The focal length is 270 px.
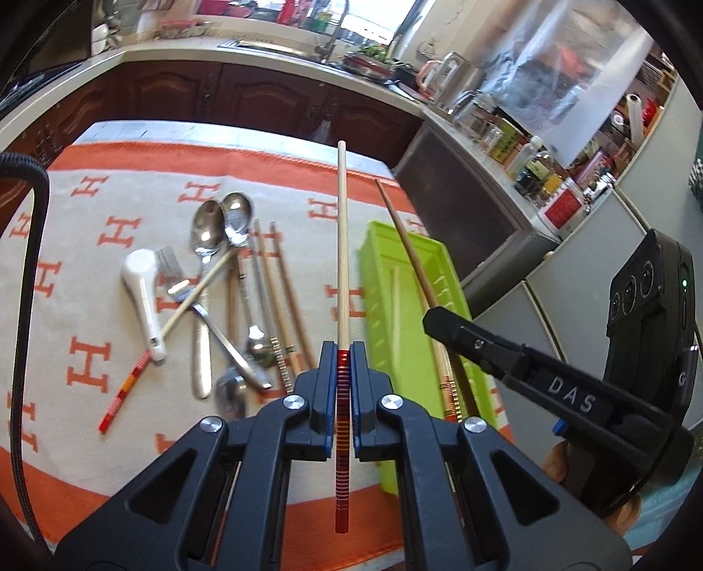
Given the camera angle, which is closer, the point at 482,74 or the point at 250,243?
the point at 250,243

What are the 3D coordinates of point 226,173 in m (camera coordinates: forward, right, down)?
(0.342, -0.170, -0.146)

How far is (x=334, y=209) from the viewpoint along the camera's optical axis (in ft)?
1.27

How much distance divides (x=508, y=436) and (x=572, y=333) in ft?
1.16

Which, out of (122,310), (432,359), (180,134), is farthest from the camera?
(180,134)

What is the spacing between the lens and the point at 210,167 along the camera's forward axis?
0.34 metres

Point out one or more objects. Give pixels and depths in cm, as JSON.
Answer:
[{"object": "fork", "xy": [169, 272], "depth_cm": 22.3}, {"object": "green tray", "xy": [387, 334], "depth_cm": 23.2}, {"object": "steel cabinet", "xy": [462, 211], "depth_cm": 74.1}, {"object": "white ceramic spoon", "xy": [143, 294], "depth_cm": 18.1}]

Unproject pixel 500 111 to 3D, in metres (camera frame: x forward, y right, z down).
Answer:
(0.822, 0.642, -0.674)

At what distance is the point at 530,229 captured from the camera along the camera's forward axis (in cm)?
53.1

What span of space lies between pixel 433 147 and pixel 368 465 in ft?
3.09

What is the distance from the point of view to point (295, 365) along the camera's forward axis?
22.0 cm

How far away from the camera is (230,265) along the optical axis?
257 millimetres

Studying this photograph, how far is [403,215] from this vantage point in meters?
0.46

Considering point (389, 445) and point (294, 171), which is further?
point (294, 171)

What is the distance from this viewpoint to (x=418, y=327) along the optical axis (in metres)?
0.31

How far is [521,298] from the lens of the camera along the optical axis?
0.57m

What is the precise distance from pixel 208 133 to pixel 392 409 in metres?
0.51

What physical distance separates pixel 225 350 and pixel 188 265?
0.10m
